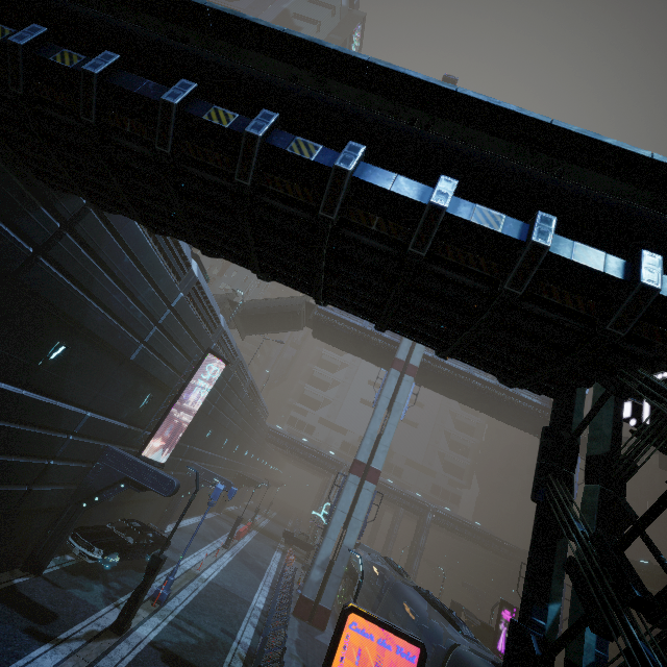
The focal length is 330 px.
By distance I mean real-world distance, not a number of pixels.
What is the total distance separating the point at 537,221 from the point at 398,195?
5.84 feet

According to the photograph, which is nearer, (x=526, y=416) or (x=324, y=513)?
(x=324, y=513)

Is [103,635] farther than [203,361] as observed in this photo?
No

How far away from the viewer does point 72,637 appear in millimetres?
10711

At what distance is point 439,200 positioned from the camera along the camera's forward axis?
425cm

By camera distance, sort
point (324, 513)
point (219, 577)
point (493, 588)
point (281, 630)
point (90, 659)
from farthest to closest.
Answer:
1. point (493, 588)
2. point (324, 513)
3. point (219, 577)
4. point (281, 630)
5. point (90, 659)

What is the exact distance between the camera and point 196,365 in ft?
61.8

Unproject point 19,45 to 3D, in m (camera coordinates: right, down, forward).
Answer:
(-4.65, -4.27, 4.94)

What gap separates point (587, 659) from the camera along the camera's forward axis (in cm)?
457

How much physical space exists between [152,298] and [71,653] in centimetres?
1162

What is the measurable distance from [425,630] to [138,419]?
15.8 m

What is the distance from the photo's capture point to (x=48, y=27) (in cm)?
533

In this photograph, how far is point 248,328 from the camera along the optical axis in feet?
111

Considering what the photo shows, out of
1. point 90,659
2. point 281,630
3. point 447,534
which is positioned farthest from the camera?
point 447,534

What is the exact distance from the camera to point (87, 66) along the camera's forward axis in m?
4.83

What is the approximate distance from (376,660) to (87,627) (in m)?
12.1

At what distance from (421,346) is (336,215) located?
1025 inches

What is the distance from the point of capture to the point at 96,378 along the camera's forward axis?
41.4ft

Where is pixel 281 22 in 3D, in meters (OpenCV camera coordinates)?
(-8.28, -49.91, 53.50)

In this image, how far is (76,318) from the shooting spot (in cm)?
1043

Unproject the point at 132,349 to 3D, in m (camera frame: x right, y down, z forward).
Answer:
(-8.16, 0.66, 13.57)

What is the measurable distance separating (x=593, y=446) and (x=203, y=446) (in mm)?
27075

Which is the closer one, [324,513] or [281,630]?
[281,630]
